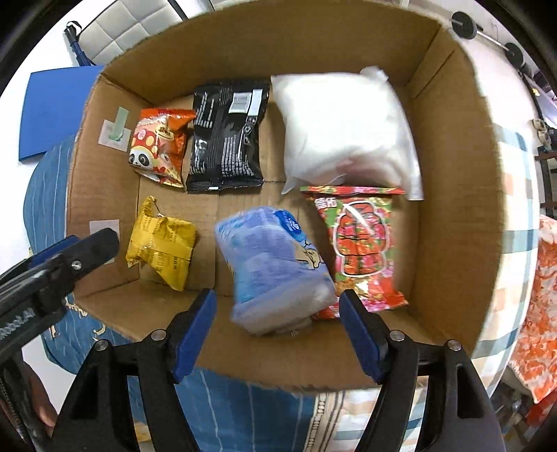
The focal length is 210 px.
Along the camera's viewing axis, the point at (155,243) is 175 millimetres out.
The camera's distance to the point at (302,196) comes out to 193 millimetres.
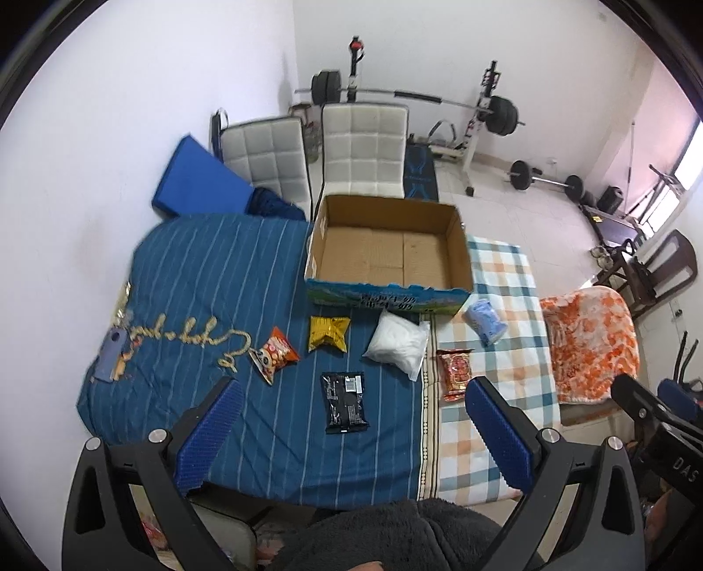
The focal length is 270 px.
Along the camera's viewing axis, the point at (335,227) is 695 millimetres out.
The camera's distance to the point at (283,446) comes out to 442 millimetres.
